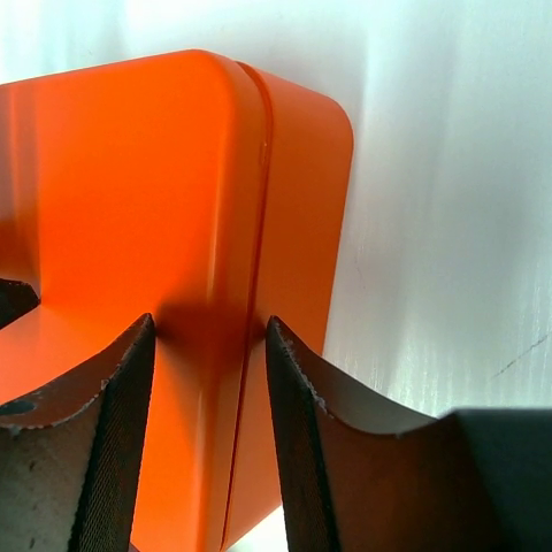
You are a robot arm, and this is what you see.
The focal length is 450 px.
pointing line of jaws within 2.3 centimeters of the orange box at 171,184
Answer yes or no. No
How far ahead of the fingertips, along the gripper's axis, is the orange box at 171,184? Around 24 millimeters
